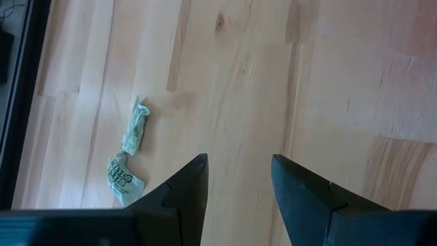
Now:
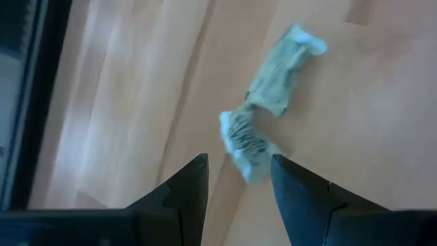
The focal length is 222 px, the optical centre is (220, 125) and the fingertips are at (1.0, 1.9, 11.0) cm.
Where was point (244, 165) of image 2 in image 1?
[118, 193]
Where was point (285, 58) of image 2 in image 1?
[134, 119]
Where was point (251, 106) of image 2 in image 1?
[123, 153]
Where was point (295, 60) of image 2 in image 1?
[138, 120]
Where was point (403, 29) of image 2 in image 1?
[193, 91]
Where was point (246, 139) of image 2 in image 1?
[115, 175]
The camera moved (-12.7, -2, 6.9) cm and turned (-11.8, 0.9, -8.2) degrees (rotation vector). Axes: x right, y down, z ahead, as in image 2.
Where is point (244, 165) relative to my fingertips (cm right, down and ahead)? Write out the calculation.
In image 1: (118, 193)
Lens distortion: small
Corrected for the turn = (118, 193) rotated by (11.8, -0.9, 8.2) degrees = (112, 131)
Parallax in x = 112 - 244 = -132 px
Pixels from centre = 112 - 220 = -108 px
Depth = (focal length × move right - pixels from centre × move ahead) / parallax = (222 × (-12.7) - (-108) × 6.9) / (-132) = (-2819.4 - (-745.2)) / (-132) = -2074.2 / (-132) = 15.7 cm
Right of the camera = (x - centre x) × depth / focal length = (244 - 220) × 15.7 / 222 = 1.7 cm
Down from the camera = (y - centre y) × depth / focal length = (165 - 125) × 15.7 / 222 = 2.8 cm
From the fingertips = (right, down, depth) - fingertips = (1.7, 2.8, 15.7) - (1.0, 1.9, 11.0) = (0.7, 0.9, 4.7) cm
Is that point where the fingertips would close? no
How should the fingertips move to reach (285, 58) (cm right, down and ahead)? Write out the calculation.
In image 1: (134, 119)
Lens distortion: small
Corrected for the turn = (134, 119) rotated by (11.8, -0.9, 8.2) degrees = (132, 59)
Parallax in x = 132 - 285 = -153 px
Pixels from centre = 132 - 220 = -88 px
Depth = (focal length × move right - pixels from centre × move ahead) / parallax = (222 × (-12.7) - (-88) × 6.9) / (-153) = (-2819.4 - (-607.2)) / (-153) = -2212.2 / (-153) = 14.5 cm
Right of the camera = (x - centre x) × depth / focal length = (285 - 220) × 14.5 / 222 = 4.2 cm
Down from the camera = (y - centre y) × depth / focal length = (58 - 125) × 14.5 / 222 = -4.4 cm
From the fingertips = (right, down, depth) - fingertips = (4.2, -4.4, 14.5) - (1.0, 1.9, 11.0) = (3.2, -6.3, 3.5) cm
Is that point where the fingertips would close? no
